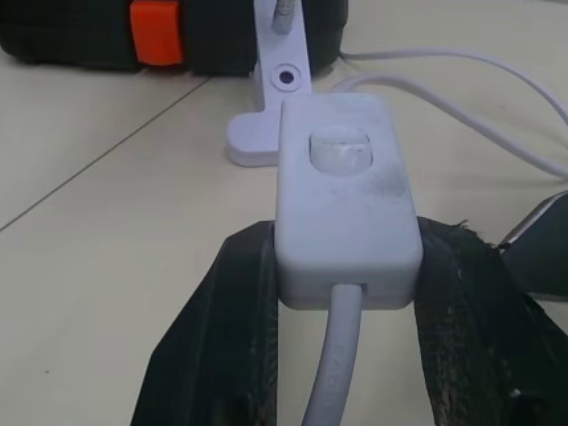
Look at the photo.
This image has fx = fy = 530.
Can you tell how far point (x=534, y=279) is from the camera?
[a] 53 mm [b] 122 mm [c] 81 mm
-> [b]
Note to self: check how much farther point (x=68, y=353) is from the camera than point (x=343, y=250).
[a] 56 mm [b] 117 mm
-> [b]
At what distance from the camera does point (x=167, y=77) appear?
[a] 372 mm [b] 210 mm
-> [a]
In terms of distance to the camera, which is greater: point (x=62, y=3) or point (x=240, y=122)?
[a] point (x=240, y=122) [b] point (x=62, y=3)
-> [b]
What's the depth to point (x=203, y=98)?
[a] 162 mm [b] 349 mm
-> [b]
